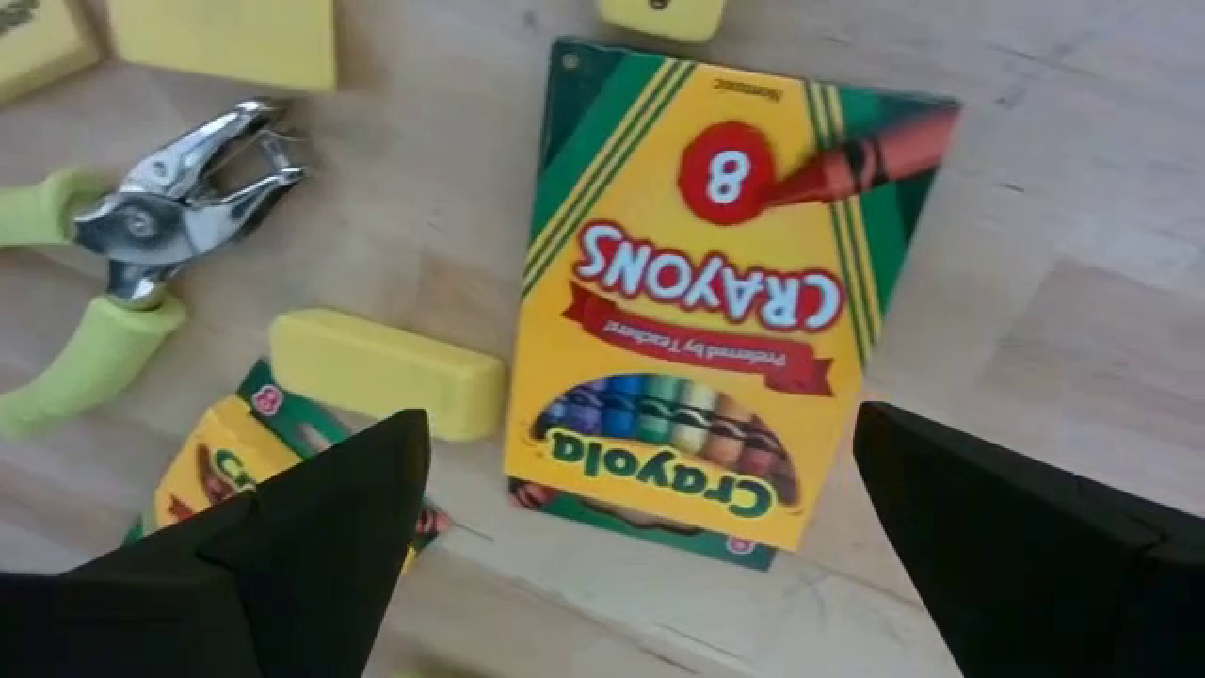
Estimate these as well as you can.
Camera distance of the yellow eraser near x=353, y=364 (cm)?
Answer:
14.8
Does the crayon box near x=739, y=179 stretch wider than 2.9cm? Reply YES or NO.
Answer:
YES
